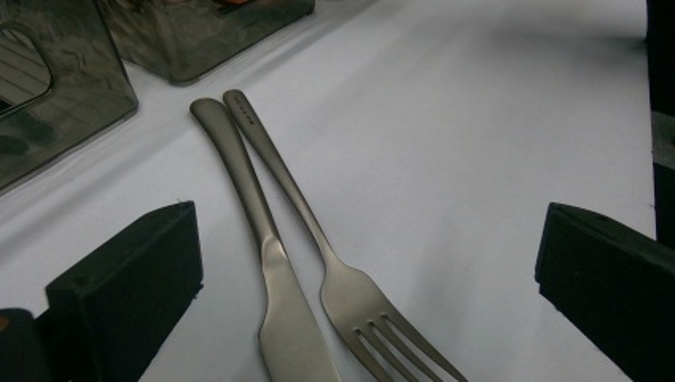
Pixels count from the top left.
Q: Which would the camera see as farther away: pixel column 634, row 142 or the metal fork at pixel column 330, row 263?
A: pixel column 634, row 142
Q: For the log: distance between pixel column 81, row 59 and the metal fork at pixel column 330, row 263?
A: 14.4 cm
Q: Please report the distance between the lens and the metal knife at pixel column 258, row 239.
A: 14.4 cm
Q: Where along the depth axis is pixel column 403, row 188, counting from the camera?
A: 17.3 cm
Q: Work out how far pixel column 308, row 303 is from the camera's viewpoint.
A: 13.1 cm
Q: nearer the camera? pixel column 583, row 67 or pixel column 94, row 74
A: pixel column 94, row 74
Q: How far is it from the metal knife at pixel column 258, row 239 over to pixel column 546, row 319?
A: 12.0 cm
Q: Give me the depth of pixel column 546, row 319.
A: 13.5 cm
